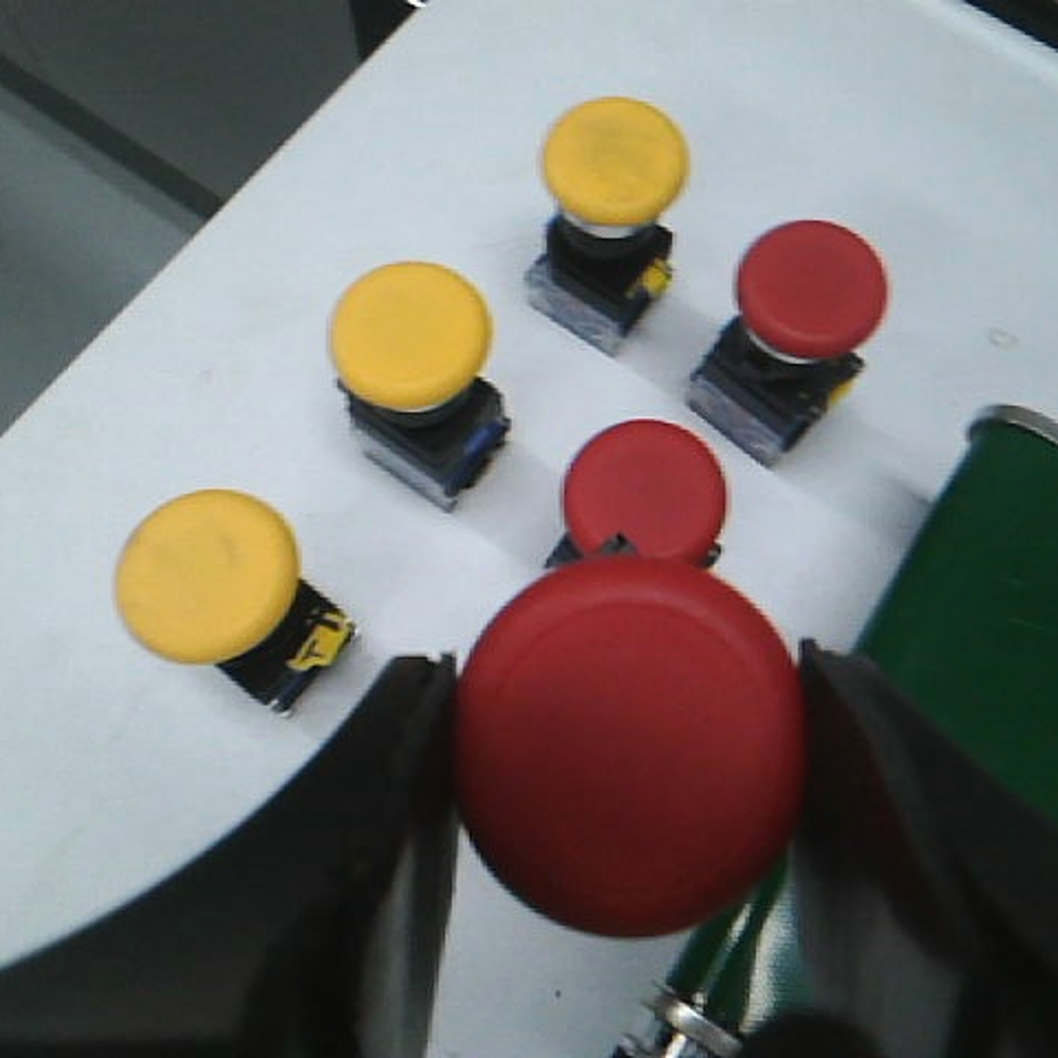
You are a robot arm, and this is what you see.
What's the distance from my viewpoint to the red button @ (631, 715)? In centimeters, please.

About 11.1 centimeters from the camera.

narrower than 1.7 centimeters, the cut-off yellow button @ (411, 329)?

nope

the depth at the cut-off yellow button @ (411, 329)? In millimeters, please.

The camera is 253 millimeters from the cut-off yellow button @ (411, 329).

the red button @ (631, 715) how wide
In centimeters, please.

That'd be about 3.6 centimeters.

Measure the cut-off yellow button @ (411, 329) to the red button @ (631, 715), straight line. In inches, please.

It comes to 6.4 inches.

